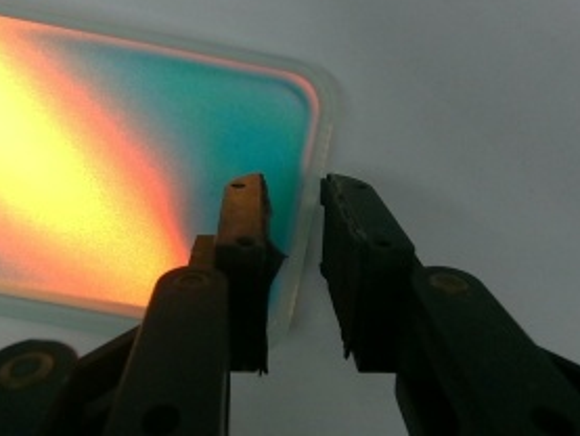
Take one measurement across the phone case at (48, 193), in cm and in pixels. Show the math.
Physical span ~ 7.7 cm
Opposite edges: (29, 317), (76, 21)
Span in the image = sqrt((76 - 29)**2 + (317 - 21)**2) = 300 px
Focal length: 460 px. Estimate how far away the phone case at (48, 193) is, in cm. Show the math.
Distance = focal length * physical span / span in the image = 460 * 7.7 / 300 = 11.8 cm
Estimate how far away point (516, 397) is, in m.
0.05
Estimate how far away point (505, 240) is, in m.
0.12
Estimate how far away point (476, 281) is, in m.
0.07
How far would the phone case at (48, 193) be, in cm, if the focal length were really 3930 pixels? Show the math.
Distance = focal length * physical span / span in the image = 3930 * 7.7 / 300 = 100.9 cm
